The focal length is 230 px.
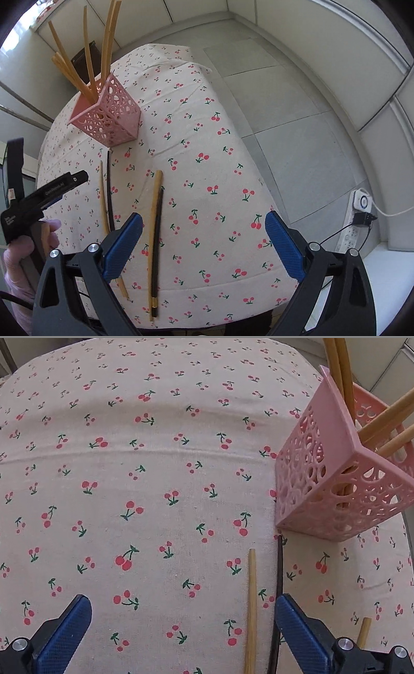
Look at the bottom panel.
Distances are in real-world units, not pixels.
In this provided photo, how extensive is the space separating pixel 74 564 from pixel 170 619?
7.7 cm

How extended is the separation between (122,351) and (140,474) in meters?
0.209

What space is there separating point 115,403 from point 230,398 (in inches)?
4.45

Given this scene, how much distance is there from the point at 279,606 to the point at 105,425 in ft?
0.658

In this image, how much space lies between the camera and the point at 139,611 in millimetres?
132

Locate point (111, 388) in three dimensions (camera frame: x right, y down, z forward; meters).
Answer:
(-0.095, -0.126, 0.201)

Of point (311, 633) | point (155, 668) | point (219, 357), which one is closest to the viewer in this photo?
point (311, 633)

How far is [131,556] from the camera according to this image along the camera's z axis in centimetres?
14.6

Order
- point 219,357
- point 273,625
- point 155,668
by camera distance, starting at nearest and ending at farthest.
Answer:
point 155,668 < point 273,625 < point 219,357

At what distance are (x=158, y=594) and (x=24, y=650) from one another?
9.7cm

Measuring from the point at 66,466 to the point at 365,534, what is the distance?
283 millimetres

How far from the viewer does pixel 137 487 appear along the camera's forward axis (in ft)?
0.548

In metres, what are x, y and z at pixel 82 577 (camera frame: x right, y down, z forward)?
(-0.086, 0.048, 0.134)

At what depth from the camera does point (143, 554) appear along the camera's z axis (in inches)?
5.81

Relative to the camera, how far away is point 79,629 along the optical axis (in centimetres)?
8.4

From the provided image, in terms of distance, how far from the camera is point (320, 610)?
0.149 meters

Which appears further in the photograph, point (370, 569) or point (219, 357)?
point (219, 357)

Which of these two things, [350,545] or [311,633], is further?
[350,545]

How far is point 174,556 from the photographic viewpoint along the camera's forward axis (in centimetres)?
15.0

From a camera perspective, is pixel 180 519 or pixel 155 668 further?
pixel 180 519

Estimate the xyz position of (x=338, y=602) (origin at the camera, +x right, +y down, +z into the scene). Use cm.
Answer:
(11.1, 7.5, 15.3)

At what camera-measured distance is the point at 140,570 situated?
0.143 meters

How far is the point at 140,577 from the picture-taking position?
0.463 feet
